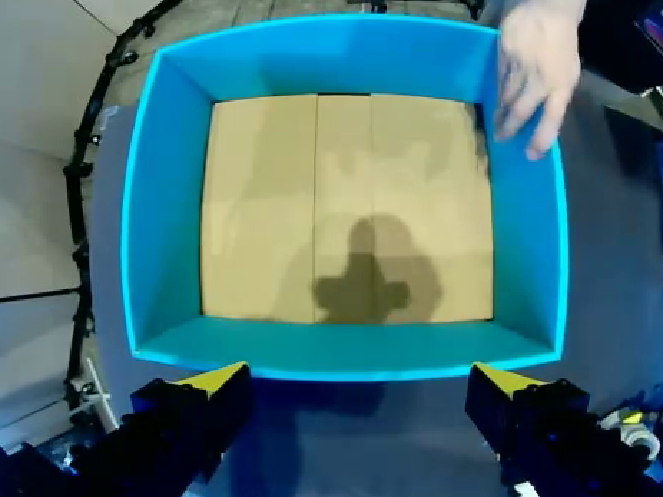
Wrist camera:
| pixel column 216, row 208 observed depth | 35.5 centimeters |
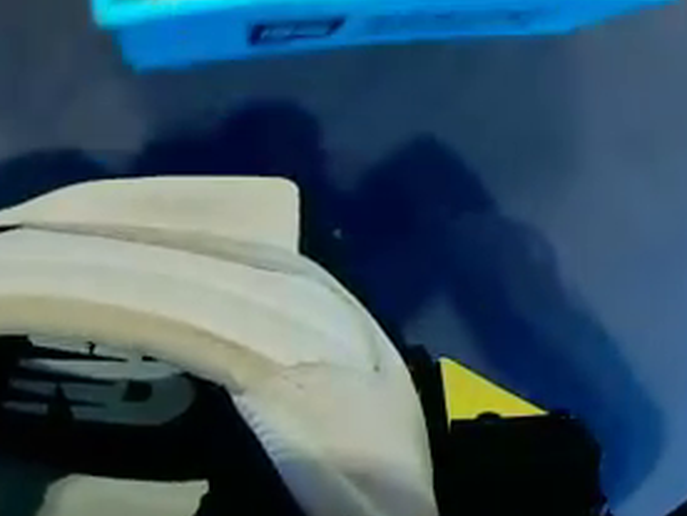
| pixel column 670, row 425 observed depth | 54.8 centimeters |
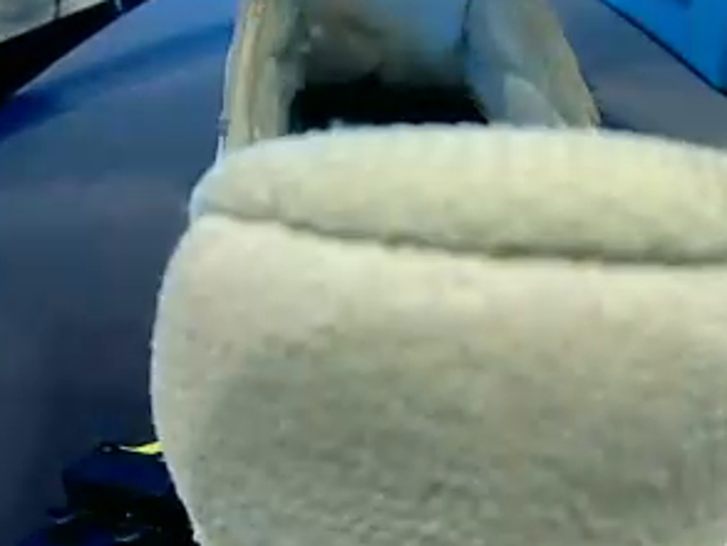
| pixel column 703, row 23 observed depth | 32.3 centimeters |
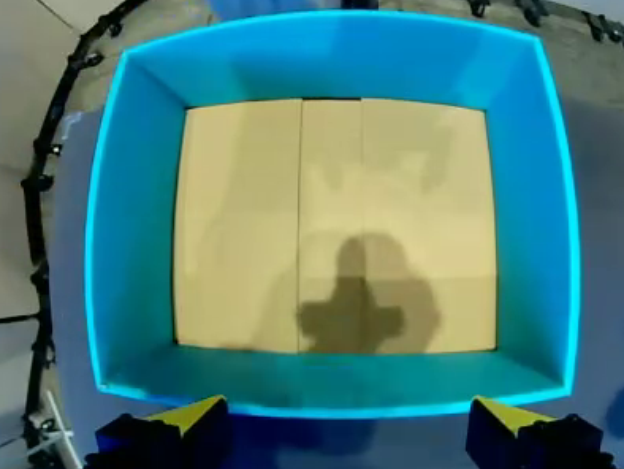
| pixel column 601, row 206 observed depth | 31.4 centimeters |
